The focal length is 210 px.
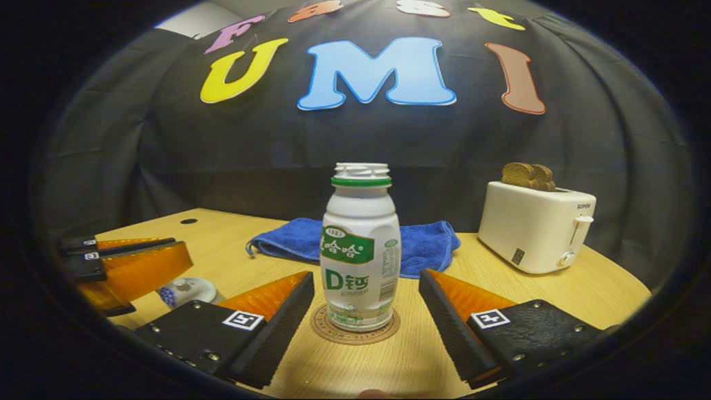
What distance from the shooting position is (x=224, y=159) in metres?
0.568

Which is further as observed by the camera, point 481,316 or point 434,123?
point 434,123

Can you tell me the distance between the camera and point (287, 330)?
8.0 centimetres

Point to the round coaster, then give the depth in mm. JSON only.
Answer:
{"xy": [356, 338], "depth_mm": 150}

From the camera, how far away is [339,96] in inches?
16.48

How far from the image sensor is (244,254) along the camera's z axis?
1.087ft

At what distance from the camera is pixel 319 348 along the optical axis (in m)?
0.136

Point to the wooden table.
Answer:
(584,289)

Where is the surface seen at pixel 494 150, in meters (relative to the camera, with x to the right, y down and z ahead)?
(0.313, -0.130, 0.371)

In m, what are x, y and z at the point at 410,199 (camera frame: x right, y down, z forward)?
(0.126, -0.001, 0.468)

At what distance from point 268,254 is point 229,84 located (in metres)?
0.637

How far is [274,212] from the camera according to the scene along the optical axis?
1.851 feet

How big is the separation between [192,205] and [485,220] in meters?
0.904

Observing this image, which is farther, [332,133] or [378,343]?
[332,133]

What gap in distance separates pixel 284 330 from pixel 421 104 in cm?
47.4

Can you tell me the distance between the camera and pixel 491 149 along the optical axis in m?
0.373

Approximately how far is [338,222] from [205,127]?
0.696 metres

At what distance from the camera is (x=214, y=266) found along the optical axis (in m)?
0.274

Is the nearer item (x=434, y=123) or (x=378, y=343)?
(x=378, y=343)
